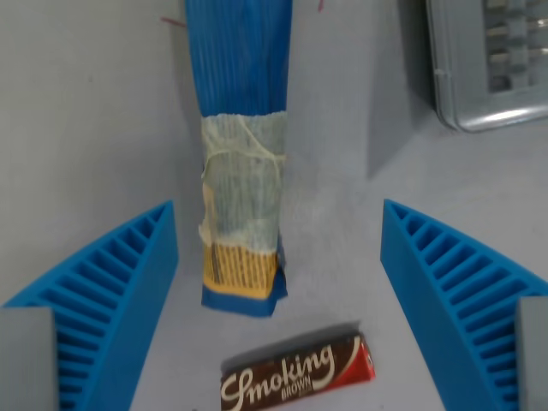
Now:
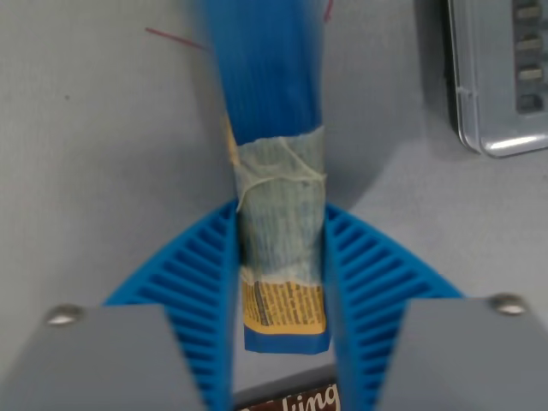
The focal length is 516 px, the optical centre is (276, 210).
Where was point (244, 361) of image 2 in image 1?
[246, 325]
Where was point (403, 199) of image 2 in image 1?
[390, 174]
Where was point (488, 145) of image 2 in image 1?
[463, 122]
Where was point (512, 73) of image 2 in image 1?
[483, 56]
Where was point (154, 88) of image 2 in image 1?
[165, 72]
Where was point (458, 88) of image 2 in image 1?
[436, 70]
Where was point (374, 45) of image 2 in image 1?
[362, 33]
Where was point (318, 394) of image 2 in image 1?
[315, 354]
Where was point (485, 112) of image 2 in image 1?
[460, 91]
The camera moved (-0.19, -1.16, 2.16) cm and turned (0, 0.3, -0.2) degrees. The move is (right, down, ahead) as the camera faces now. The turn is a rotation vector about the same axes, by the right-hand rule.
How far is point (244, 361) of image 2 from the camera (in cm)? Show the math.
In image 1: (246, 325)
Lens distortion: small
Corrected for the turn = (246, 325) rotated by (0, -0.3, 0.2) degrees = (243, 325)
Disparity in y = 325 − 361 = -36 px
Pixels from centre = 325 − 210 = 115 px
Depth = (focal length × move down − pixels from centre × move ahead) / disparity = (516 × (-1.16) − 115 × 2.16) / (-36) = (-598.56 − 248.4) / (-36) = -846.96 / (-36) = 23.5 cm
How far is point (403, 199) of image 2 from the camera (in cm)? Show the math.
In image 1: (390, 174)
Lens distortion: small
Corrected for the turn = (390, 174) rotated by (0, -0.3, 0.2) degrees = (387, 174)
Disparity in y = 174 − 199 = -25 px
Pixels from centre = 174 − 210 = -36 px
Depth = (focal length × move down − pixels from centre × move ahead) / disparity = (516 × (-1.16) − (-36) × 2.16) / (-25) = (-598.56 − (-77.76)) / (-25) = -520.8 / (-25) = 20.8 cm
